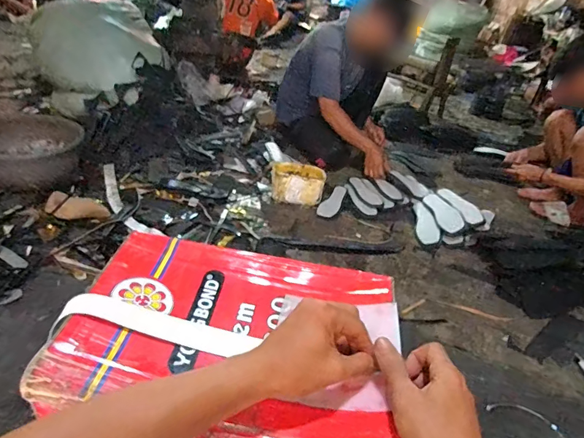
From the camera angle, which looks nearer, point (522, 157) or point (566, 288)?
point (566, 288)

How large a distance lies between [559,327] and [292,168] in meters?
1.02

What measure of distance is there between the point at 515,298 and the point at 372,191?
0.67 meters

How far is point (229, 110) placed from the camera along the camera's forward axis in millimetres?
2223

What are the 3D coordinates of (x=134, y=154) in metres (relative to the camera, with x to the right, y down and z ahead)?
(-0.639, -0.263, 1.665)

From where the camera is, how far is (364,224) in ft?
5.12

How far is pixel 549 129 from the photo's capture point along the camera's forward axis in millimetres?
1738

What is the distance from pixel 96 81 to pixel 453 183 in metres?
1.65

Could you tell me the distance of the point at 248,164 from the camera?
1754 millimetres

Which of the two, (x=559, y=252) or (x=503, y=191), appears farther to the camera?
(x=503, y=191)

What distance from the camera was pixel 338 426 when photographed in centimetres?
37.7

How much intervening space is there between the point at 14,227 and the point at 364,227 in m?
1.15

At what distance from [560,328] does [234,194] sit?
1138mm

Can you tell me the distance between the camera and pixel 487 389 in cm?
95.7

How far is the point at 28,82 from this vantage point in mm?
2148

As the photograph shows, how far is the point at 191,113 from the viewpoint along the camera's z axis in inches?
75.81

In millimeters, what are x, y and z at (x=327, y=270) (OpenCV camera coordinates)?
(47, 68, 537)

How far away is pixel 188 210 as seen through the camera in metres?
1.42

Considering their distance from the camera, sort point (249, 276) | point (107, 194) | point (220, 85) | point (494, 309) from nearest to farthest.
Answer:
point (249, 276)
point (494, 309)
point (107, 194)
point (220, 85)

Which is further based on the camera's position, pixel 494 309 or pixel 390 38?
pixel 390 38

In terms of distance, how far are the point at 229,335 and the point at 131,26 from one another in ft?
5.91

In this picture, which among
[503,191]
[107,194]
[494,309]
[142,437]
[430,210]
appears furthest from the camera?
[503,191]

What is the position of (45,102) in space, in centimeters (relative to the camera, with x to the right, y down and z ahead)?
(-120.1, -56.5, 199.3)
